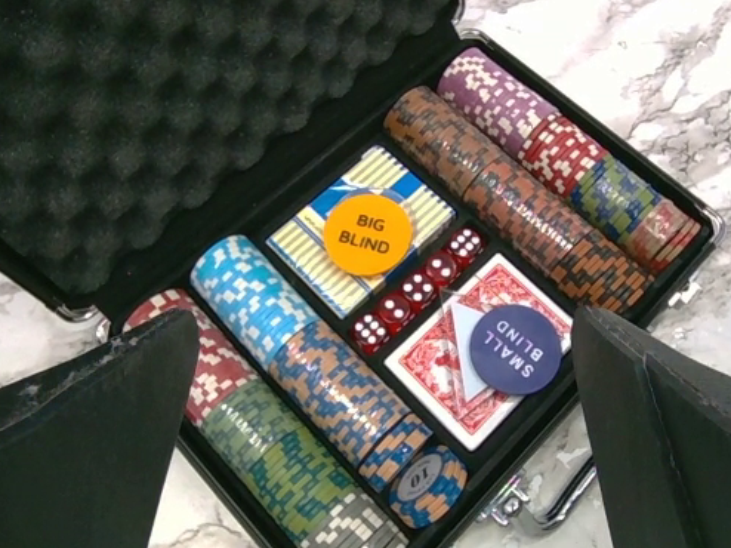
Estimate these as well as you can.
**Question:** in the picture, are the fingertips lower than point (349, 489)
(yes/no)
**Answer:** No.

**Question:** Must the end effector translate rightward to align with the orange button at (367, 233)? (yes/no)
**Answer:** no

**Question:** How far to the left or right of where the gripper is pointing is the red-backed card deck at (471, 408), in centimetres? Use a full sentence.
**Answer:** The lateral shift required before the jaws line up with the red-backed card deck at (471, 408) is 3.5 centimetres to the right.

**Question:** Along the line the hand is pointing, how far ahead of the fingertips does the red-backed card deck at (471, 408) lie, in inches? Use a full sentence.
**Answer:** The remaining forward travel before the fingers are even with the red-backed card deck at (471, 408) is 2.5 inches.

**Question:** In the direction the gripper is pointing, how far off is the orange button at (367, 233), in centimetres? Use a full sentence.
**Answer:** Projected onto the approach axis, the distance from the fingertips to the orange button at (367, 233) comes to 15.1 centimetres.

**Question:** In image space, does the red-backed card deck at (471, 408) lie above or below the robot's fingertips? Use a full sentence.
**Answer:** In the image, the red-backed card deck at (471, 408) is below the robot's fingertips.

